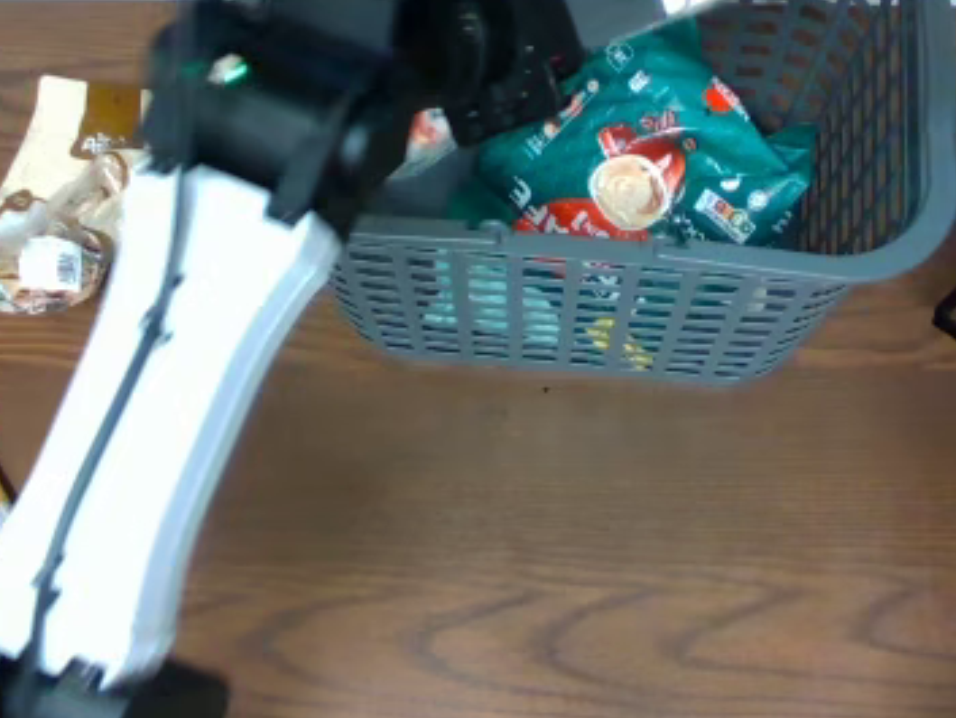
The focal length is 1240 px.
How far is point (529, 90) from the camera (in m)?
0.568
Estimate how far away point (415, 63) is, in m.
0.494
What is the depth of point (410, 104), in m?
0.464
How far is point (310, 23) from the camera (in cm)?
46.2
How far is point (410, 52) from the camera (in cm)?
49.0
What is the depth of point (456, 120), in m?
0.596
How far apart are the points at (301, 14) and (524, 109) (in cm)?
14.0
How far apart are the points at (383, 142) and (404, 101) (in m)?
0.019
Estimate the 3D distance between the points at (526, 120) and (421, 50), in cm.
9.1
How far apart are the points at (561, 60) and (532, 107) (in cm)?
2.4
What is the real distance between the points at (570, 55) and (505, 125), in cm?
4.4
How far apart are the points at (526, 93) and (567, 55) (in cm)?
2.5
